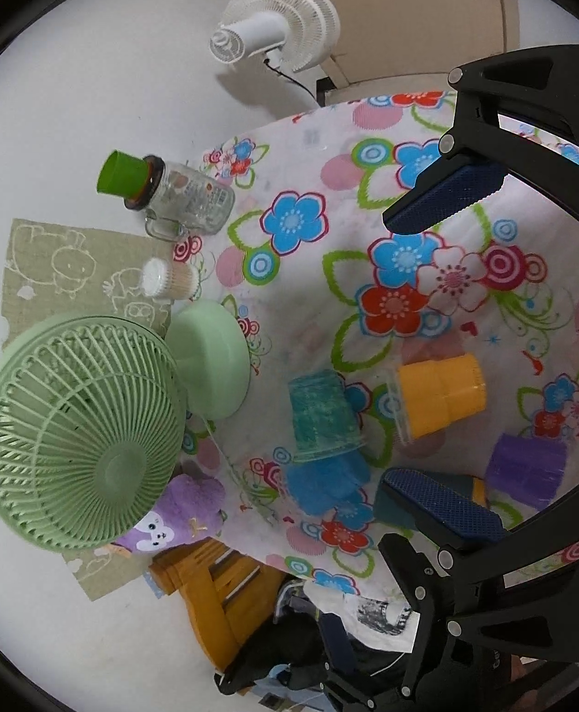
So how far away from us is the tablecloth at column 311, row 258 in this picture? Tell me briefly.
Maybe 30.9 centimetres.
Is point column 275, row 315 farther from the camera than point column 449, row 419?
Yes
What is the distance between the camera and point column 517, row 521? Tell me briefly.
Around 20.7 centimetres.
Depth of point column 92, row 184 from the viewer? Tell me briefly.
Approximately 28.7 centimetres.
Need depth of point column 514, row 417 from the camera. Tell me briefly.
21.3 centimetres from the camera.
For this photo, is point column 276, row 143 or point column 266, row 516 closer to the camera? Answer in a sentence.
I'd say point column 276, row 143.
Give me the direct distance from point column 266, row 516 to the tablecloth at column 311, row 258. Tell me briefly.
About 37.1 centimetres, straight-line.
